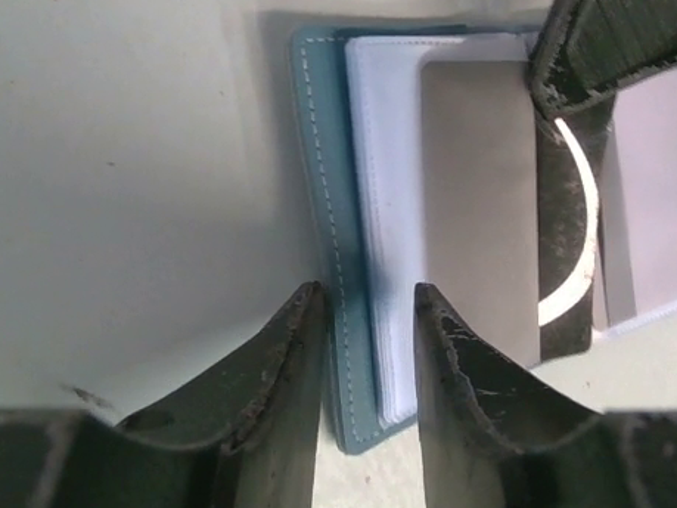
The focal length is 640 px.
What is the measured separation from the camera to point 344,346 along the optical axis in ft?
0.514

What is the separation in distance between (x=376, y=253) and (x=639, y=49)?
0.260 ft

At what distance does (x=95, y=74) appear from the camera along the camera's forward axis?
0.130 metres

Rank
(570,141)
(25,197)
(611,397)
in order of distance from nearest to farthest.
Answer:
(25,197)
(570,141)
(611,397)

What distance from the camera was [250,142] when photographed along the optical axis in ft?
0.482

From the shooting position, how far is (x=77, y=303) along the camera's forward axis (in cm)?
13.2

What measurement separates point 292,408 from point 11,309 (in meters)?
0.067

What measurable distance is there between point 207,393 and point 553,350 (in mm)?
127

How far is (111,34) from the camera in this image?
0.131 m

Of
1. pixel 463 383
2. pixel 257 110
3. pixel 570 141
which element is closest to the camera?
pixel 463 383

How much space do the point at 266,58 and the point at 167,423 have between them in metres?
0.097

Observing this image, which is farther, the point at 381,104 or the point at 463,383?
the point at 381,104

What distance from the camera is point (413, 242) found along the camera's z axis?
159 millimetres

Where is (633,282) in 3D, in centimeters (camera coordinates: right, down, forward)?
(9.3, 0.9, 19.5)

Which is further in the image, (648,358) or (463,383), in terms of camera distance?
(648,358)

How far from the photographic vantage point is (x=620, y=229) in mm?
190

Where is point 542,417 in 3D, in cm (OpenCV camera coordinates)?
(2.4, 1.9, 7.4)

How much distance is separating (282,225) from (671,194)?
13.2cm

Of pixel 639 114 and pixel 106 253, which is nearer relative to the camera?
pixel 106 253

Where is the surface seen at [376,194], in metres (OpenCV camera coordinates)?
(0.009, -0.014, 0.152)

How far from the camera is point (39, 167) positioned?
126 millimetres

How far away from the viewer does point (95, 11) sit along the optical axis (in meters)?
0.129

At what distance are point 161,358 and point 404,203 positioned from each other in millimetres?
67
